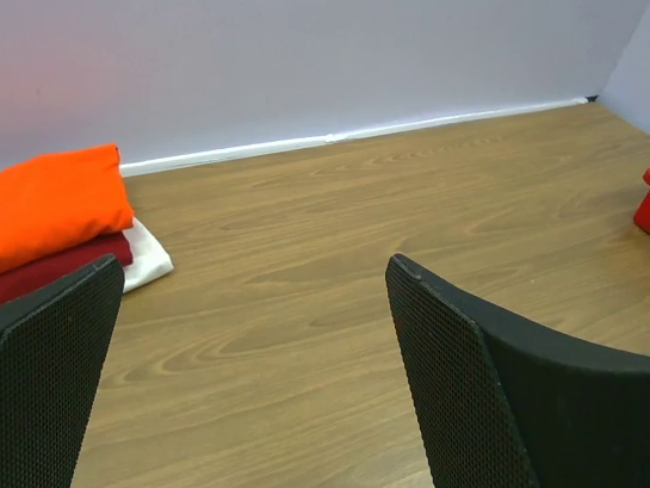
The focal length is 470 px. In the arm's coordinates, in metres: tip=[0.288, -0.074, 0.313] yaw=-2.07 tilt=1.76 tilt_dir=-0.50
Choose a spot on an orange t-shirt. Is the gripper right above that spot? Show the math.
Orange t-shirt: pixel (6, 220)
Going straight down, the gripper lands: below the image
Offset right in the image ~ -0.252 m
Offset up in the image ~ 0.244 m
Image right, in the arm's axes = (cos(yaw), sin(yaw)) = (cos(-2.07), sin(-2.07)) = (-0.479, -0.878)
Image up, in the arm's axes = (-sin(yaw), cos(yaw)) = (0.878, -0.479)
Move = offset right * image right + offset up * image up = -0.252 * (-0.479, -0.878) + 0.244 * (0.878, -0.479) = (0.335, 0.104) m
Goal = tip + move = (0.288, -0.074) + (0.335, 0.104) = (0.623, 0.030) m
Length of the move = sqrt(0.335**2 + 0.104**2) = 0.351 m
Lined up (within 0.02 m)? 0.351 >= 0.02, so no
